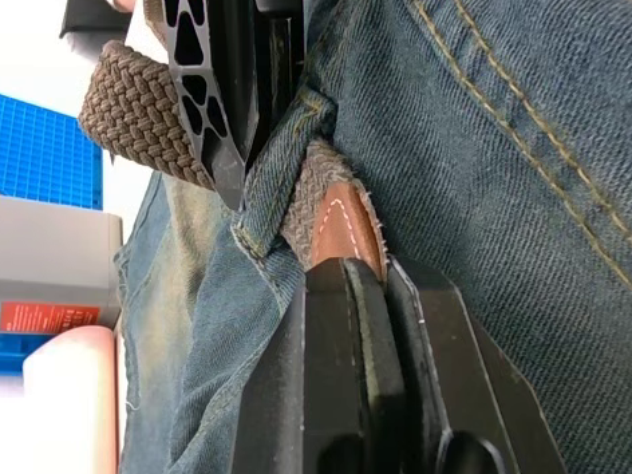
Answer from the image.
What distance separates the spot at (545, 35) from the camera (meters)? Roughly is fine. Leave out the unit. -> 0.09
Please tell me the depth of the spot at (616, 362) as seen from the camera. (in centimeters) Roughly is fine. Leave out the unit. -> 8
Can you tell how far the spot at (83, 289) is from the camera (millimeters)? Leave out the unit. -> 442
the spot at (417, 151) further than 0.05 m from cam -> yep
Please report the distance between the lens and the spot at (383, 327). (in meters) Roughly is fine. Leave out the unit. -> 0.07
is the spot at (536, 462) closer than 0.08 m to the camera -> yep
